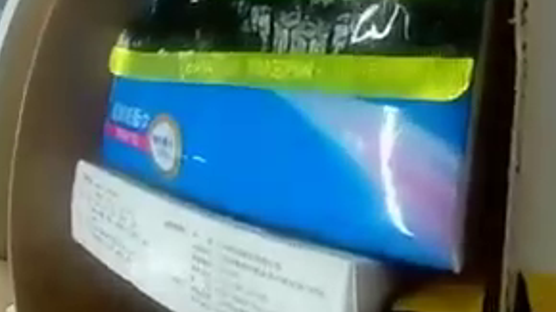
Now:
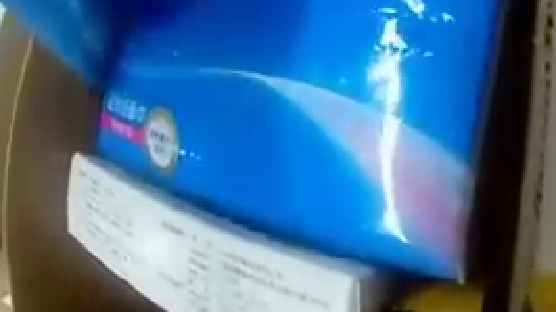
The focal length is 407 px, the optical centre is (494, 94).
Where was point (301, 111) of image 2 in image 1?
[299, 112]
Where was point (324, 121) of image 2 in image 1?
[321, 120]
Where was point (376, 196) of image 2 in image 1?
[374, 190]
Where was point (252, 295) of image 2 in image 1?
[252, 288]
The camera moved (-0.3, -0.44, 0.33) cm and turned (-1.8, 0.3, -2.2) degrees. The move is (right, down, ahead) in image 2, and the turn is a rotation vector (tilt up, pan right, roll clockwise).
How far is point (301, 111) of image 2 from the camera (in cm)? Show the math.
In image 1: (299, 112)
Lens distortion: too large to triangulate
Depth by eye: about 7.9 cm
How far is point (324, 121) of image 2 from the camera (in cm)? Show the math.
In image 1: (321, 120)
Lens distortion: too large to triangulate
Depth by eye: about 7.8 cm
